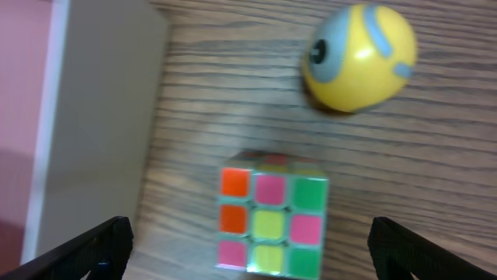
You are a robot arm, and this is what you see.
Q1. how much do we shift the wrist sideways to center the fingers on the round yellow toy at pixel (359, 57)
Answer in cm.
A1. 5.3 cm to the right to line up with the round yellow toy at pixel (359, 57).

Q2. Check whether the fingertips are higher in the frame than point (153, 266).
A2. Yes.

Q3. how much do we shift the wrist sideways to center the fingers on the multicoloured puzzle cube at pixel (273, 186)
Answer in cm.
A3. 1.4 cm to the right to line up with the multicoloured puzzle cube at pixel (273, 186).

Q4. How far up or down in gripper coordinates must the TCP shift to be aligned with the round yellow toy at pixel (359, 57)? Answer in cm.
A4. The up/down offset of the round yellow toy at pixel (359, 57) from the tool axis, in the gripper frame, is 5.7 cm up.

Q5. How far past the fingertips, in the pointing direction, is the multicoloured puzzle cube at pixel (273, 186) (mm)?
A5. Looks like 35 mm.

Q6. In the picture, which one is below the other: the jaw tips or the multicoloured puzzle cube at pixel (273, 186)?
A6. In the picture, the jaw tips are below the multicoloured puzzle cube at pixel (273, 186).

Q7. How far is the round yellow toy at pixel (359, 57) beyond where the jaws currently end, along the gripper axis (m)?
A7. Looks like 0.052 m.

